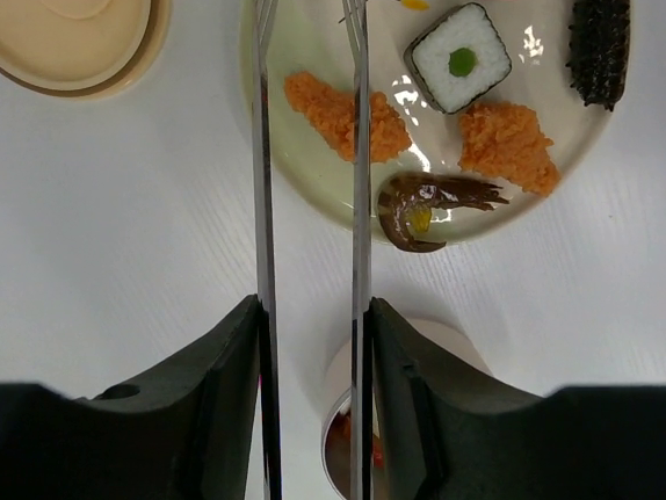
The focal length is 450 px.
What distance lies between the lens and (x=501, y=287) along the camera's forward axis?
0.979ft

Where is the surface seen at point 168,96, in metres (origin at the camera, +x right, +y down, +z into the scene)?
(-0.095, -0.088, 0.257)

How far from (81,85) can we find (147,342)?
16.8 cm

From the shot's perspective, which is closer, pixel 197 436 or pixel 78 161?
pixel 197 436

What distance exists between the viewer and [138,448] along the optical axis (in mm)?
49

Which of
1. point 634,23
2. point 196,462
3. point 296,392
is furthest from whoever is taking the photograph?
point 296,392

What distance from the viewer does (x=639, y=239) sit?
0.29 meters

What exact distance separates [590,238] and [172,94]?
0.27 metres

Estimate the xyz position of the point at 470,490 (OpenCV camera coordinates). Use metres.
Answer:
(0.018, 0.032, 0.061)

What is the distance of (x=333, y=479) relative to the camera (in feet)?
0.84

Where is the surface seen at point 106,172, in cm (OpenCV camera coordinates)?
(-13.8, -4.7, 27.0)

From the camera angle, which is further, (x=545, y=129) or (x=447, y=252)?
(x=447, y=252)

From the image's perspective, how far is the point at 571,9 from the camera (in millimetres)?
239

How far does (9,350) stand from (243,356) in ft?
0.95

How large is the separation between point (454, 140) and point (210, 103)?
0.14 meters

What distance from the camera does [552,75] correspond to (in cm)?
25.0

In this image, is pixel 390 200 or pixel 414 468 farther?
pixel 390 200

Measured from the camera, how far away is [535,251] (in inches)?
11.44

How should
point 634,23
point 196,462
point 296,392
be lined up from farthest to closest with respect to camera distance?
1. point 296,392
2. point 634,23
3. point 196,462

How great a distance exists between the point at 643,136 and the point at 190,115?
26.7 cm

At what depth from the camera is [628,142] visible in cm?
27.0

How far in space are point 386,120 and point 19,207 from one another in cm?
23.2

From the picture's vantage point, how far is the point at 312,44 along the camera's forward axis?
24.4 cm
